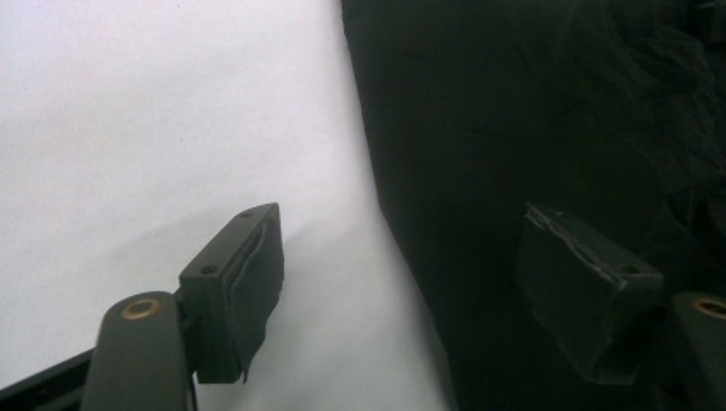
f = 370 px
Prompt: Is the surface at <408, 235> nearer than 6 centimetres to the camera or not?
Response: no

Prompt: Is the surface at <291, 197> nearer than 22 centimetres to the camera or not?
Response: yes

Prompt: Is the surface at <225, 329> nearer than 5 centimetres to the camera or not?
Response: no

Prompt: Is the surface at <485, 86> nearer than 33 centimetres to the camera or not?
Response: yes

Prompt: Is the surface at <363, 151> nearer than 24 centimetres to the camera or not?
Response: yes

Prompt: Is the surface at <610, 79> nearer than 30 centimetres to the camera or not?
Response: yes

